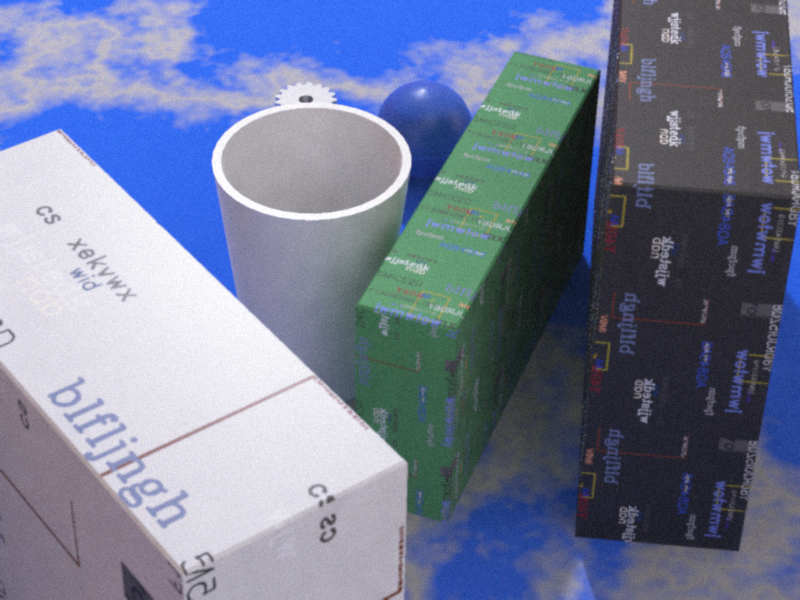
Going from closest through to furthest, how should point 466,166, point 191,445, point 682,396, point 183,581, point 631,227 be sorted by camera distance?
point 183,581 → point 191,445 → point 631,227 → point 682,396 → point 466,166

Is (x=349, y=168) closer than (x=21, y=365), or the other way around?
(x=21, y=365)

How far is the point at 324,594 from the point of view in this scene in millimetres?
465

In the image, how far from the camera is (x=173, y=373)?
0.478 metres

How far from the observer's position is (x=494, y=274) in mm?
708

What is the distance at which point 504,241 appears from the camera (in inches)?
28.03

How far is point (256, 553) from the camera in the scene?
44.1 cm

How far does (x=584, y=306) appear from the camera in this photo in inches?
32.66

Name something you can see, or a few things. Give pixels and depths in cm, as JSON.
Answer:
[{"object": "cup", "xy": [311, 252], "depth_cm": 72.0}]

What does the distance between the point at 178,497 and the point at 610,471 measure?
28.7 cm

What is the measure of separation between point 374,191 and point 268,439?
317mm

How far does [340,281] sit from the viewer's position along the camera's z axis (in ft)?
2.407

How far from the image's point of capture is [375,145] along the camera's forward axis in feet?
2.493

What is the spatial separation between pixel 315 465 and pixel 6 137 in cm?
49.8

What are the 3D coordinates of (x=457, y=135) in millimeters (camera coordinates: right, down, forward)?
(25, -71, 872)

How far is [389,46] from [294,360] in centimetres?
51.4

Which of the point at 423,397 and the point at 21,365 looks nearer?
the point at 21,365

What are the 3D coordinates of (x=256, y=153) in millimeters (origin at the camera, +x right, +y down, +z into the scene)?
(-54, -55, 763)
